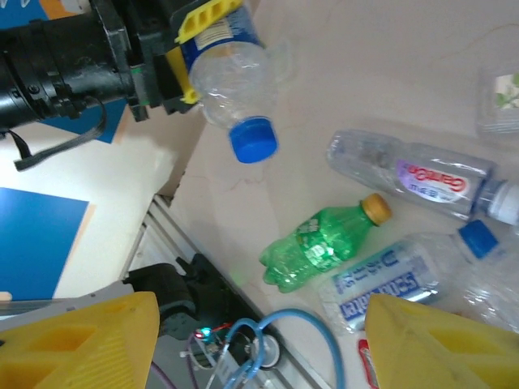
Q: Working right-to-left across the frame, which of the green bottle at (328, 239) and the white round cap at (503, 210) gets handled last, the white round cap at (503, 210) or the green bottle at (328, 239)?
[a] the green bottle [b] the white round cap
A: a
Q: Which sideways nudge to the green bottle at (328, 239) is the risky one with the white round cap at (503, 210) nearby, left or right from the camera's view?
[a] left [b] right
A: b
